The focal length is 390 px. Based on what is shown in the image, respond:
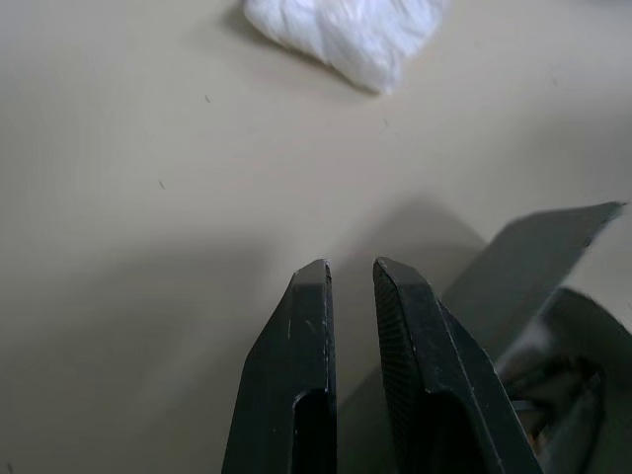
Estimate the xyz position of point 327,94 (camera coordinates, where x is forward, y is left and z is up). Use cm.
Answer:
(15.6, -0.4, 5.8)

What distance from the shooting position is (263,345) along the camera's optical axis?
6.7cm

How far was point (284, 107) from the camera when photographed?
150 mm

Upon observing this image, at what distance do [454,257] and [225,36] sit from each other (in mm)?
123

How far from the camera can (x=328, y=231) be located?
13.9cm

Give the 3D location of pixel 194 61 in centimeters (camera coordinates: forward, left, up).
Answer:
(14.7, 4.6, 6.7)

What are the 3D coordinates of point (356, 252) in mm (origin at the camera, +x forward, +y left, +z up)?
(139, -14, -5)

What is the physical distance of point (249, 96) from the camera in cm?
14.8

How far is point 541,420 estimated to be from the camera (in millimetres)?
133

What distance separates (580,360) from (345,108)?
125 mm

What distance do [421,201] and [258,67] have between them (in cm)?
8.2

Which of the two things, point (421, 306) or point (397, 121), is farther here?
point (397, 121)

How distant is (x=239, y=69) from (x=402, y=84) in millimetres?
68

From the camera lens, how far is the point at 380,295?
0.297ft

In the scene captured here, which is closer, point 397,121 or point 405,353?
point 405,353

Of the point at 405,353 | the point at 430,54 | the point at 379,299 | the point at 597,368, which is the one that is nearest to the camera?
the point at 405,353

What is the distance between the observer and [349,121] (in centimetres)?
15.5

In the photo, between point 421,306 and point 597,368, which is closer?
point 421,306

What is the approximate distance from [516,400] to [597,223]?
6.8 cm

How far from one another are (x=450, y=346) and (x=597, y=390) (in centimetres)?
10.6

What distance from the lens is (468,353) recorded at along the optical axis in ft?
0.212

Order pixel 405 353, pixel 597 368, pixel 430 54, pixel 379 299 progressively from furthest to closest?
pixel 430 54 > pixel 597 368 > pixel 379 299 > pixel 405 353

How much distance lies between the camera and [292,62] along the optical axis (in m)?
0.156
